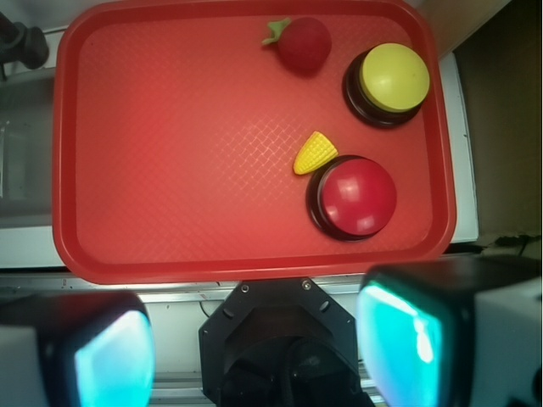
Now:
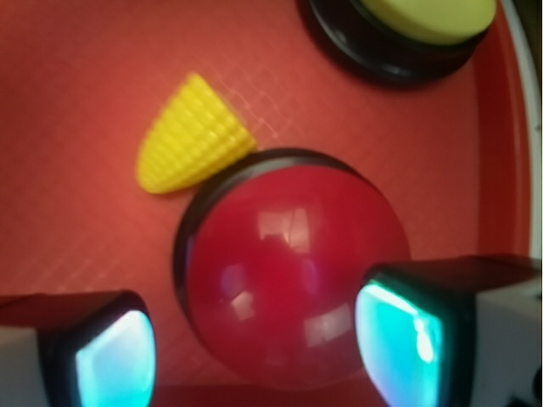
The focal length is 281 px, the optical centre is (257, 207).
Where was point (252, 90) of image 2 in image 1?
[329, 134]
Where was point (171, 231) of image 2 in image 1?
[301, 191]
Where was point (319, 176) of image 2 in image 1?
[360, 163]
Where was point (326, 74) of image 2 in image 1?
[357, 125]
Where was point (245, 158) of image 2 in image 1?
[333, 159]
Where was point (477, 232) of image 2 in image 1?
[430, 187]
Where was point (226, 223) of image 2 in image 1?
[331, 179]
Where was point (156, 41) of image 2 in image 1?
[291, 117]
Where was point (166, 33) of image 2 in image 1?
[294, 114]
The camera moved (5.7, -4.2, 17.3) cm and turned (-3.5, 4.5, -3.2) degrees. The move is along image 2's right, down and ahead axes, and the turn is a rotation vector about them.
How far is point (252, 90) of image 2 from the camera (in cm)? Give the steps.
In image 1: (329, 134)
Lens distortion: small
Corrected for the turn = (329, 134) rotated by (3.5, -4.5, 3.2) degrees = (311, 120)
Disparity in x = 311 - 252 = 59 px
Pixels from centre = 311 - 257 = 54 px
Depth = (focal length · move right - pixels from centre · move ahead) / disparity = (281 · 5.7 - 54 · 17.3) / 59 = (1601.7 - 934.2) / 59 = 667.5 / 59 = 11.3 cm
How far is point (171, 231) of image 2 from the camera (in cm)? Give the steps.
In image 1: (301, 191)
Lens distortion: small
Corrected for the turn = (301, 191) rotated by (3.5, -4.5, 3.2) degrees = (280, 176)
Disparity in x = 280 - 171 = 109 px
Pixels from centre = 280 - 257 = 23 px
Depth = (focal length · move right - pixels from centre · move ahead) / disparity = (281 · 5.7 - 23 · 17.3) / 109 = (1601.7 - 397.9) / 109 = 1203.8 / 109 = 11.0 cm
